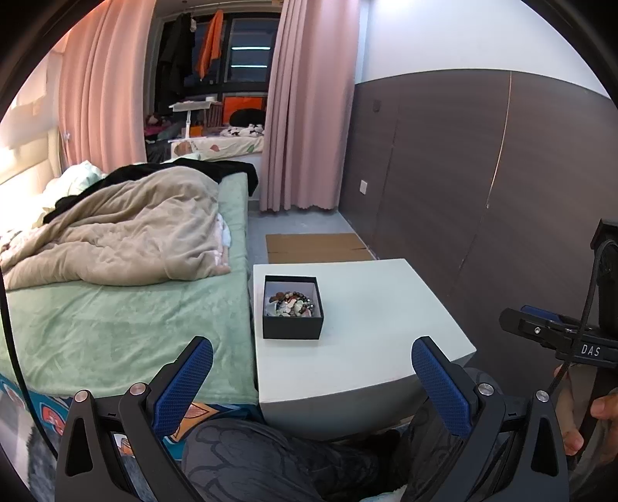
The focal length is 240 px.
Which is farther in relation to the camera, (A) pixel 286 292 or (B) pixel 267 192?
(B) pixel 267 192

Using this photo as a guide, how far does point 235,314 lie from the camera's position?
18.07 inches

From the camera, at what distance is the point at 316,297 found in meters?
0.455

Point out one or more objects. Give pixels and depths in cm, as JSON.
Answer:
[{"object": "tan blanket", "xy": [128, 232], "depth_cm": 56.7}, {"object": "dark panelled wall", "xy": [483, 185], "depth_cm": 67.0}, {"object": "white table", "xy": [379, 309], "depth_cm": 50.7}, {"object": "green sheet", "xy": [128, 321], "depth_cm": 38.2}, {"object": "black open box", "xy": [292, 309], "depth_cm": 44.0}]

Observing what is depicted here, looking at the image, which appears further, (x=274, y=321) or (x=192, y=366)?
(x=274, y=321)

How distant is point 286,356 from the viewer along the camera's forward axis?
388mm

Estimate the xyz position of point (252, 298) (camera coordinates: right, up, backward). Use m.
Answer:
(-0.134, -0.068, -0.532)

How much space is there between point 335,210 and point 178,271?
1.846 meters

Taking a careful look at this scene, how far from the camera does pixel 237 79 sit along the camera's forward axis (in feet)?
6.437

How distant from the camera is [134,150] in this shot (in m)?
1.329

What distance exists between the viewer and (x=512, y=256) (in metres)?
0.579

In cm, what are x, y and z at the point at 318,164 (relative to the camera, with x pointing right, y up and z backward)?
(5.9, 84.5, -180.0)

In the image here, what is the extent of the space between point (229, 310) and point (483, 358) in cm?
89.2

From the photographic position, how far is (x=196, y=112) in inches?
67.74

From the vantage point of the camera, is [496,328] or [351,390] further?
[496,328]

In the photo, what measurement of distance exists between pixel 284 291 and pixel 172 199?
537 millimetres

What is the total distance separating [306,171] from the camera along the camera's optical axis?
1800 mm

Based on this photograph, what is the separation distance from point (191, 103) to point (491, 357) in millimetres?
2462
